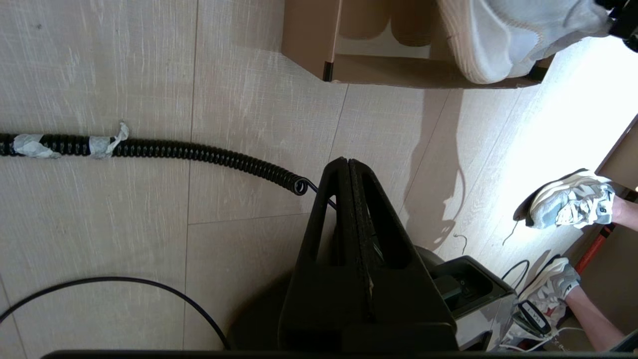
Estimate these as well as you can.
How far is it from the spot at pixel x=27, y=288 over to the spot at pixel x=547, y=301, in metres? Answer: 1.527m
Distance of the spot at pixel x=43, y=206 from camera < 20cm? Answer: no
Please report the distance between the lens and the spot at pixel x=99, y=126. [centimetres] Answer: 33.0cm
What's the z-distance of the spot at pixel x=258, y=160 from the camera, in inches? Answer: 15.1in
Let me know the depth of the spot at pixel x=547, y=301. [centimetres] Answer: 122.8cm
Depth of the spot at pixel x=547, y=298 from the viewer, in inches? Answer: 48.1in
